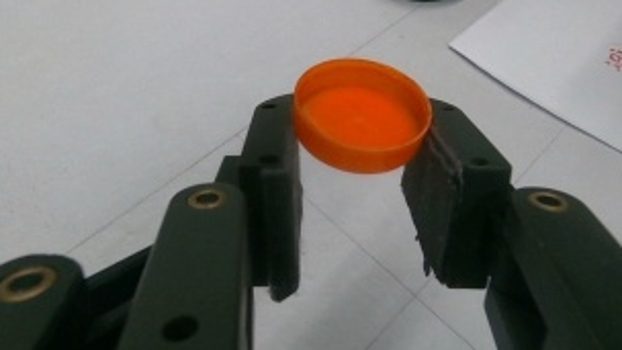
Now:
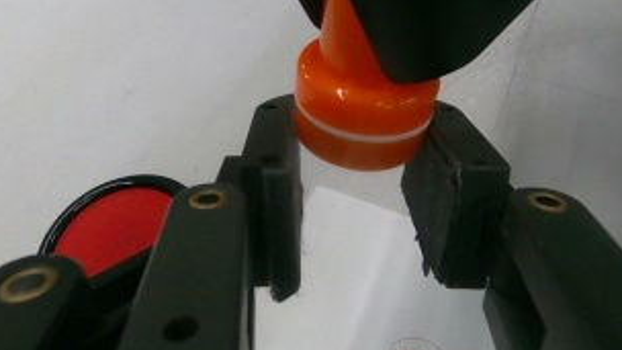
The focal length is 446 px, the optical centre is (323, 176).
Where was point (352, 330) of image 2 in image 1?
[579, 32]
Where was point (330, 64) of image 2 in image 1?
moved
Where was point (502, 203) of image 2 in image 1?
on the gripper
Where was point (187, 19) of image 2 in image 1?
out of view
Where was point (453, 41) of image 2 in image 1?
moved
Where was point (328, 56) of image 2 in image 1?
moved
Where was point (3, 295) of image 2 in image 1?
on the gripper
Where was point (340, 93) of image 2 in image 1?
moved
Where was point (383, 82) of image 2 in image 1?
moved
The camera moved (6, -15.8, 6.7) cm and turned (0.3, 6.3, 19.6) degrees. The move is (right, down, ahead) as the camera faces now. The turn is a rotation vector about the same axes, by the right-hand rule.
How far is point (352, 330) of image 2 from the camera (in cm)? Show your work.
In image 1: (579, 32)
Lens distortion: small
Without the rotation = (579, 32) rotated by (-0.3, -6.3, -19.6) degrees = (460, -24)
Shift in y = -24 - 330 = -354 px
Pixels from centre = -24 - 176 = -200 px
Depth = (focal length * move down - pixels from centre * move ahead) / shift = (446 * (-15.8) - (-200) * 6.7) / (-354) = (-7046.8 - (-1340)) / (-354) = -5706.8 / (-354) = 16.1 cm
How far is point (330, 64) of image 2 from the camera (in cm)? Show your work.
In image 1: it moved, so can't triangulate
Depth: about 8.0 cm
